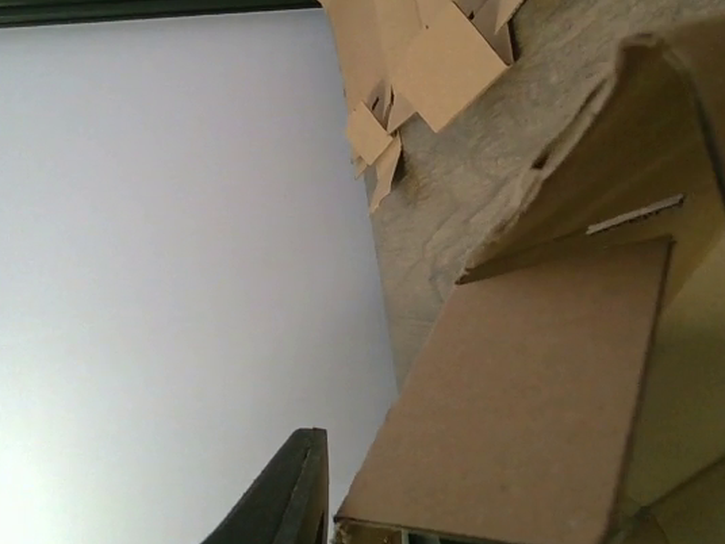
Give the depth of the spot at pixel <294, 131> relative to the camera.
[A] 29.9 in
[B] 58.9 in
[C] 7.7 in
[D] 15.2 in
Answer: [A] 29.9 in
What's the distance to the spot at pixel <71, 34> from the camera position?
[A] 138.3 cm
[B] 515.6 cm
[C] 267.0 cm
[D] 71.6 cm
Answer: [D] 71.6 cm
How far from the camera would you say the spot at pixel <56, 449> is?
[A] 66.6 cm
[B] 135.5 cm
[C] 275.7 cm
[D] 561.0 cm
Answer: [A] 66.6 cm
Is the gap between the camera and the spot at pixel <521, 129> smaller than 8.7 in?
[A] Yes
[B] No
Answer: [B] No
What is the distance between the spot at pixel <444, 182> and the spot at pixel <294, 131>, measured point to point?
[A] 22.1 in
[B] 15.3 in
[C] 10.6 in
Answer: [B] 15.3 in
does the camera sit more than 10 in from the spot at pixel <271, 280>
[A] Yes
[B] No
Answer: [A] Yes
